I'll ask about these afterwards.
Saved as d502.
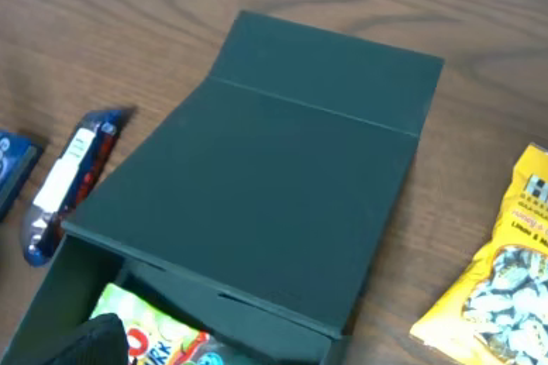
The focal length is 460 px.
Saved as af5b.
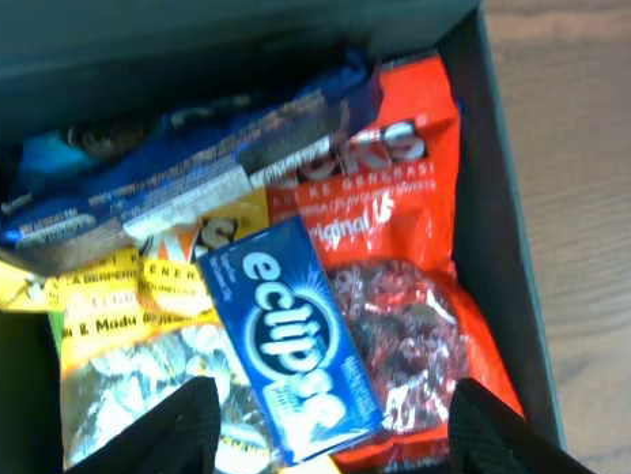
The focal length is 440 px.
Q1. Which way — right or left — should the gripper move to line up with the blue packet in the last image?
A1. Left.

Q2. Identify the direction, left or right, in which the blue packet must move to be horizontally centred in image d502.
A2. Right.

